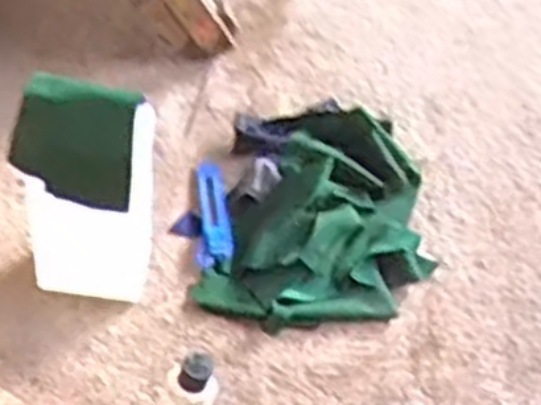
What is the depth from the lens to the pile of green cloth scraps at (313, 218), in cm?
93.0
